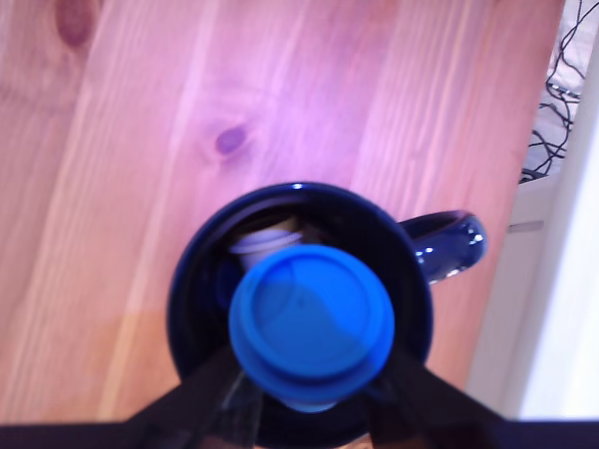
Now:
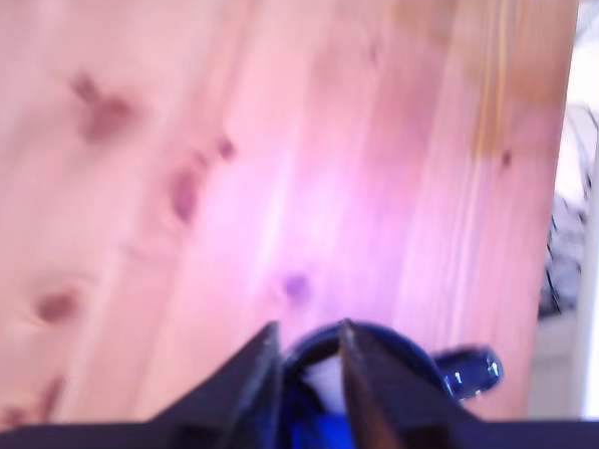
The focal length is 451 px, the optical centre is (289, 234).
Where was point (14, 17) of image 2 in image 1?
out of view
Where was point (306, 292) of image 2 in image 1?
[245, 151]
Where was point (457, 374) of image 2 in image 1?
[431, 249]
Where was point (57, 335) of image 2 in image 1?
out of view
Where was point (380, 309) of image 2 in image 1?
[336, 174]
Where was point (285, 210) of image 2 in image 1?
[217, 38]
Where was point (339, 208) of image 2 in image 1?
[290, 39]
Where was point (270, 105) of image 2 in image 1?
out of view
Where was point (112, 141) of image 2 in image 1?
out of view
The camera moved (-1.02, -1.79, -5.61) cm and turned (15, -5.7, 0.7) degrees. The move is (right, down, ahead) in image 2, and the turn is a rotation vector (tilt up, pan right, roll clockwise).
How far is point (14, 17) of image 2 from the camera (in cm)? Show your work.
In image 1: out of view, so can't triangulate
Estimated depth ≈ 31.8 cm
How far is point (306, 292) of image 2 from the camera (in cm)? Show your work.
In image 1: (245, 151)
Lens distortion: small
Without the rotation = (245, 151) rotated by (-15, 5.7, -0.7) degrees = (290, 271)
Parallax in y = 271 - 292 = -21 px
Pixels from centre = 271 - 234 = 37 px
Depth = (focal length * move down - pixels from centre * move ahead) / parallax = (451 * (-1.79) - 37 * (-5.61)) / (-21) = (-807.29 - (-207.57)) / (-21) = -599.72 / (-21) = 28.6 cm
